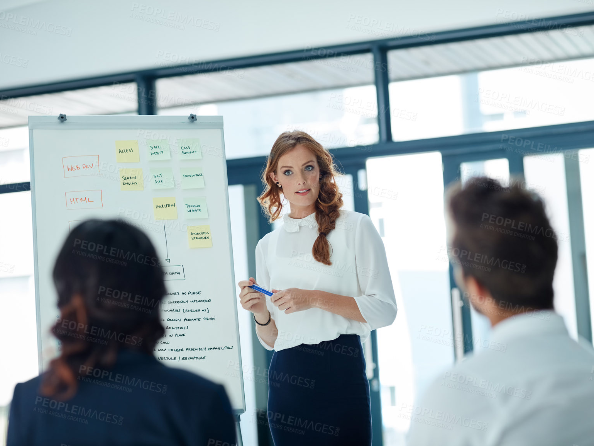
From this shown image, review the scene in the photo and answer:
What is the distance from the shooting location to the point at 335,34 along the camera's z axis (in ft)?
11.1

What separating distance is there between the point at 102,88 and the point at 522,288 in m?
3.65

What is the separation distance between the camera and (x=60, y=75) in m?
3.84

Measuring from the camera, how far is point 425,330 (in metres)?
3.34

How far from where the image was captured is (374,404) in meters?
3.38

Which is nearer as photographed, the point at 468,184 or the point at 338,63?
the point at 468,184

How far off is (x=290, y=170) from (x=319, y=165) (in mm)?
120

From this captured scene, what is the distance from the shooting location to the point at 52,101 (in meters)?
3.99

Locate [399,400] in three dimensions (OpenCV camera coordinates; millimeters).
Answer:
(630, 1094, 3351)

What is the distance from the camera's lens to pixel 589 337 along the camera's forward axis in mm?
3102

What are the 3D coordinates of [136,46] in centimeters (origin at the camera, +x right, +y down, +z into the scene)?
(-107, -118, 369)

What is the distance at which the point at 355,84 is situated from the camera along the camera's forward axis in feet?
11.4

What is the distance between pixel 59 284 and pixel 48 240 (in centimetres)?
146

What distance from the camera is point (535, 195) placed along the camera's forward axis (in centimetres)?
89

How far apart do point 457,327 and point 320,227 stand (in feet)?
5.38

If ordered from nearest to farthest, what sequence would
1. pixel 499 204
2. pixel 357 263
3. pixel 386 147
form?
1. pixel 499 204
2. pixel 357 263
3. pixel 386 147

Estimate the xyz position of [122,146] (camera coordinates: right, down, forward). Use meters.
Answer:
(-0.75, -0.33, 2.39)

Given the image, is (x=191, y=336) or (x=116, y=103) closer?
(x=191, y=336)

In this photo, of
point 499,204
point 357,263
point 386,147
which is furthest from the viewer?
point 386,147

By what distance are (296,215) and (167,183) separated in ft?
2.02

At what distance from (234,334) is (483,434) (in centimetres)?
162

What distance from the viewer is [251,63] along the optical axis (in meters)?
3.58

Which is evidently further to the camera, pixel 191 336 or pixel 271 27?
pixel 271 27
